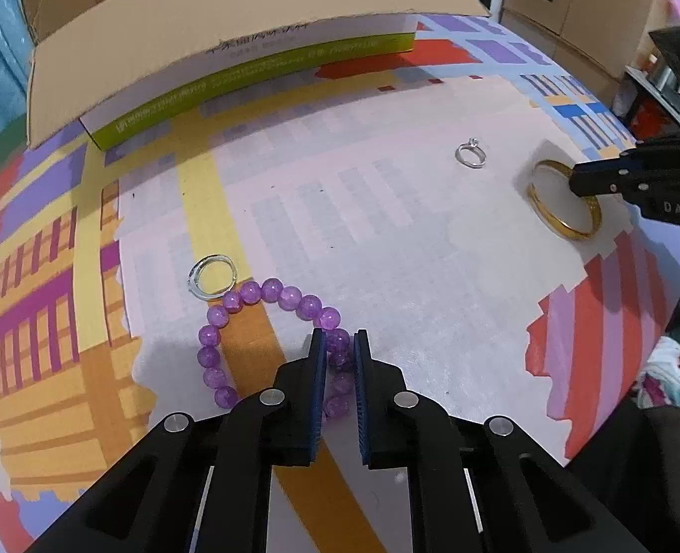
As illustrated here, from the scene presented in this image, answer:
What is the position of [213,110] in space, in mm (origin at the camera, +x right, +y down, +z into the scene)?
(-97, -127, 196)

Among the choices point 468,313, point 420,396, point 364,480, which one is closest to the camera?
point 420,396

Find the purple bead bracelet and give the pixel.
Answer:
(263, 339)

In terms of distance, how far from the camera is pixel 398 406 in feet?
0.251

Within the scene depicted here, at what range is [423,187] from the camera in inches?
6.50

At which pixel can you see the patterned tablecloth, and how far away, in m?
[392, 255], 0.147 m

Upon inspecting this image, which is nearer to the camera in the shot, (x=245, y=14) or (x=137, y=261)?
(x=245, y=14)

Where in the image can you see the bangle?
[564, 205]

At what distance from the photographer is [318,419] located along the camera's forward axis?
0.256ft

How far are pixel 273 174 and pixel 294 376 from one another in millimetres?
119

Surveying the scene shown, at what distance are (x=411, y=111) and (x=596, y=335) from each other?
0.636ft

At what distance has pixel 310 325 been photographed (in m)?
0.133

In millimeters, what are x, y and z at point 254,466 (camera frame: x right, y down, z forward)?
(-18, 41, 56)

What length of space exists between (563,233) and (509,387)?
106 millimetres

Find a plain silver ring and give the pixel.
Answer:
(212, 270)

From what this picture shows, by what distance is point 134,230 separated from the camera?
0.500 ft

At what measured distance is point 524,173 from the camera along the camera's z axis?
175 millimetres

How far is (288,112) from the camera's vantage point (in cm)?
19.2

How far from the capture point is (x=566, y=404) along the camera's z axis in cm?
11.6

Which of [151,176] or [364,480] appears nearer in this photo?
[364,480]

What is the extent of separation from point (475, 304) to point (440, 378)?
4.0cm
